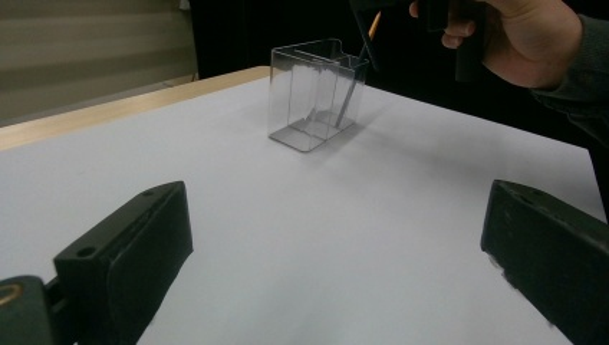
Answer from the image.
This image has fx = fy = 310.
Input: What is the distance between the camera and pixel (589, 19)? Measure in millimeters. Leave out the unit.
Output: 253
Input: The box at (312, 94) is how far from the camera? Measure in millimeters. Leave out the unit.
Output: 320
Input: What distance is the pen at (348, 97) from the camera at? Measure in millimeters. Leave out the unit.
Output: 378
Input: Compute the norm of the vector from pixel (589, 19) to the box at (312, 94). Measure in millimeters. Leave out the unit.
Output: 238
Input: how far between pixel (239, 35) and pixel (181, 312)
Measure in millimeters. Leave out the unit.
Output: 1397
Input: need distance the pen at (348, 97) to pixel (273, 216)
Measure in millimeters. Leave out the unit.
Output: 190
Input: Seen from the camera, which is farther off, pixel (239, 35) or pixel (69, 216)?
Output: pixel (239, 35)
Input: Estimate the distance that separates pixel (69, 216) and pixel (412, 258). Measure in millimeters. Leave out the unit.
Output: 264
